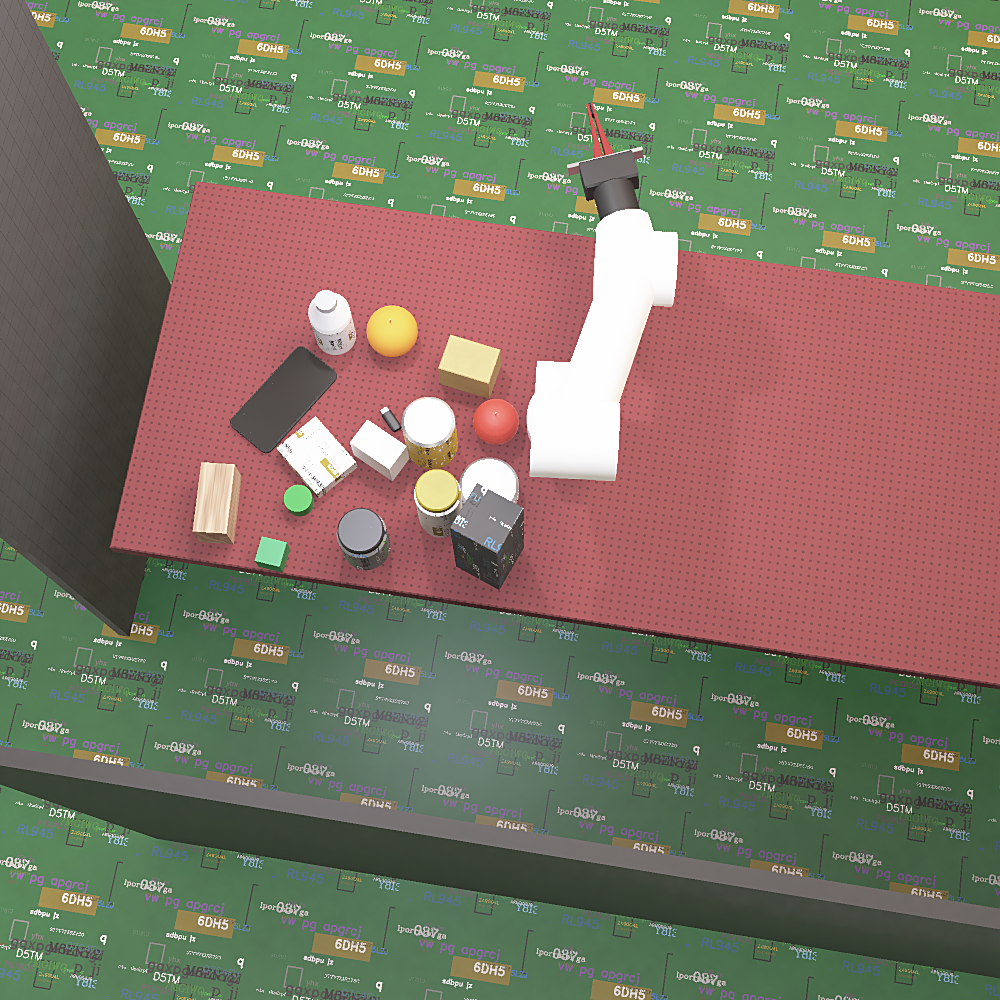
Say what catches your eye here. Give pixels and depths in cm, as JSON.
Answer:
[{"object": "block", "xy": [272, 554], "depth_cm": 225.2}, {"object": "box", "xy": [379, 450], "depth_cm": 226.7}]

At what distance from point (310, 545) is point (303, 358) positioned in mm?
281

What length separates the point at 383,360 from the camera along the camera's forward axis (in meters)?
2.368

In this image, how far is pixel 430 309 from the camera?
2.390 meters

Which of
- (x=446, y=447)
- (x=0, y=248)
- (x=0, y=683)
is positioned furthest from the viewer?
(x=0, y=683)

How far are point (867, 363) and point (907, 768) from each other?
0.894 metres

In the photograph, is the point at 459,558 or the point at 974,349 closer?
the point at 459,558

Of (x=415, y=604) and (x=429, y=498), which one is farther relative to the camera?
(x=415, y=604)

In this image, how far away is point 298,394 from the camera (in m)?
2.347

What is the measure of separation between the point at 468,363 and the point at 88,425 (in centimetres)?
66.8

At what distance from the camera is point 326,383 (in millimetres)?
2351

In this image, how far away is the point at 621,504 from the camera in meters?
2.303

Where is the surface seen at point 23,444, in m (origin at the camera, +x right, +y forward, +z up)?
(-0.674, 2.286, 0.079)

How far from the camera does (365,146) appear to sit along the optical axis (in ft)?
10.693

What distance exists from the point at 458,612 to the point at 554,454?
1026 millimetres

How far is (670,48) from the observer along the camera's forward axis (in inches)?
130.41

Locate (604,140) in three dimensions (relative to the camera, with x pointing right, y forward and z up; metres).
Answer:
(0.147, 2.280, 0.507)

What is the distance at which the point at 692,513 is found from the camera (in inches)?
90.48
